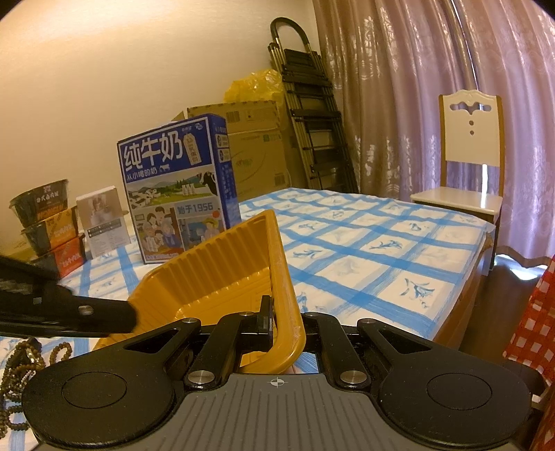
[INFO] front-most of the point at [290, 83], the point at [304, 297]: The point at [304, 297].
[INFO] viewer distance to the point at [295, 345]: 8.2 centimetres.
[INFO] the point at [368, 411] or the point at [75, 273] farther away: The point at [75, 273].
